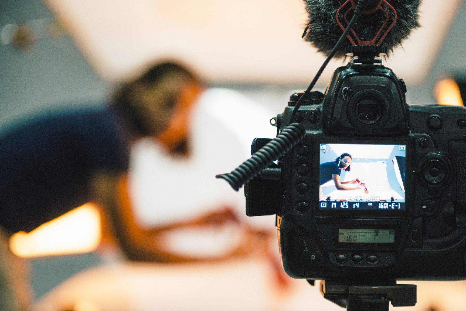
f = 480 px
Please work out how wide the coiled black cable at pixel (265, 156) is. (Unit: millimeters)
12 millimeters
I want to know how far the dslr camera is from the camera. (Unit: millimeters)
352 millimeters
what depth is the coiled black cable at pixel (265, 156) at
(Unit: millimeters)
326 millimeters
